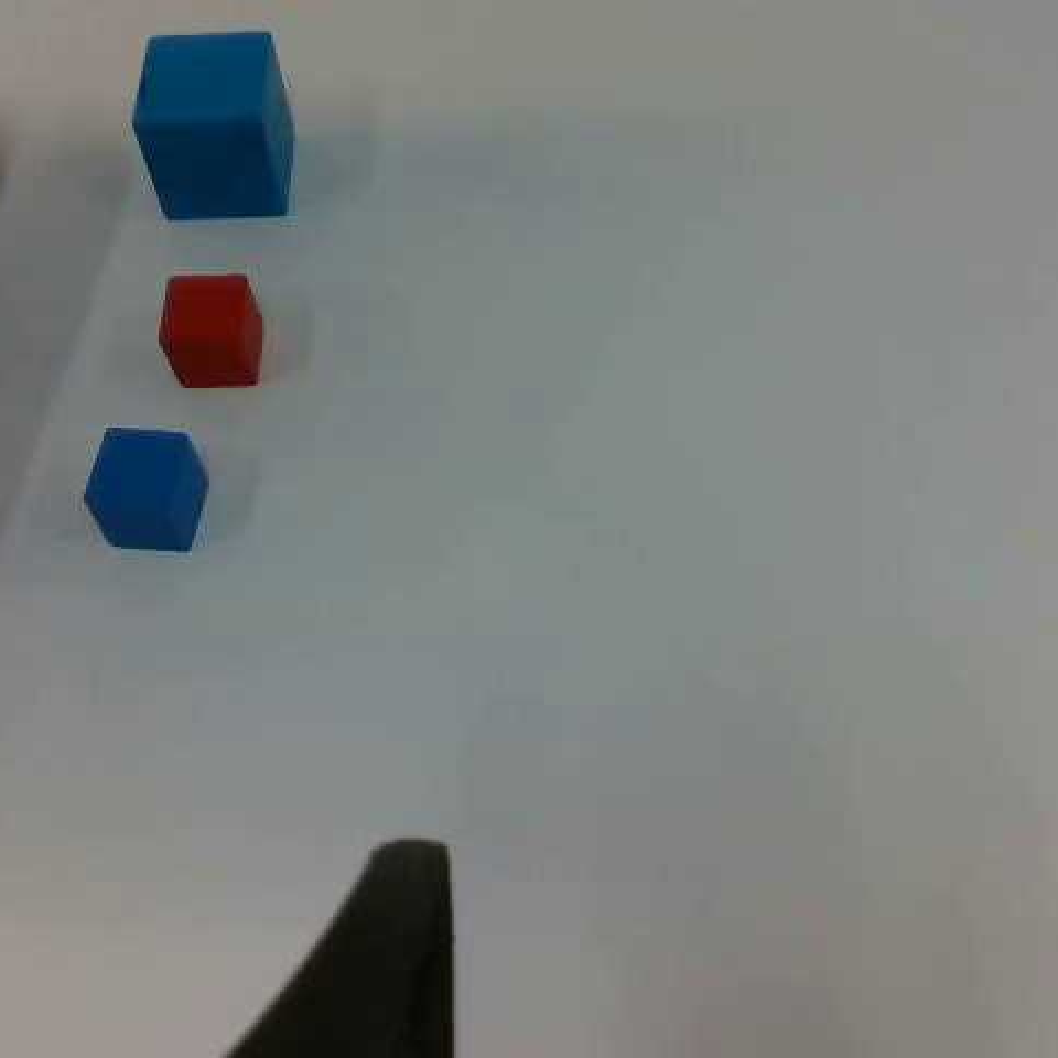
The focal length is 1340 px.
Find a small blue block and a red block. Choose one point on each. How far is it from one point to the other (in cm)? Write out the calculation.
Small blue block: at (148, 483), depth ≈ 44.4 cm
Red block: at (212, 325), depth ≈ 47.9 cm
Difference in the image plane ≈ 6.0 cm
Depth difference = 47.9 − 44.4 = 3.5 cm
Total distance = √(difference in the image plane² + depth difference²) = √(6.0² + 3.5²) = 6.9 cm
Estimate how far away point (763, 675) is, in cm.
42.6
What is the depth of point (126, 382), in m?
0.51
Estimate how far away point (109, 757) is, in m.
0.42
